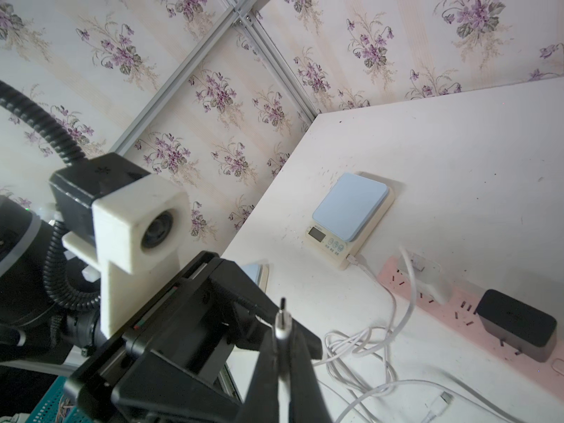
**Looking at this photo, would you say point (558, 348) is nearer to the camera than the scale at (350, 214)? (yes/no)**
yes

**Which one is farther, camera-wise: point (204, 288) or point (436, 139)?**
point (436, 139)

**How far apart are point (204, 288) and the scale at (350, 214) in real space, point to point?**
35.4 cm

**Is distance camera to point (284, 118) smaller than 200 cm? (yes/no)**
yes

**how far apart point (148, 288) and point (428, 185)**
44.4 cm

**Under 70 cm from the camera, point (428, 185)? (yes/no)**
yes

**How far does point (148, 288) lie from the point of view of this shot?**
13.8 cm

**How far away from the viewer does point (350, 127) sit?**
67.0 cm

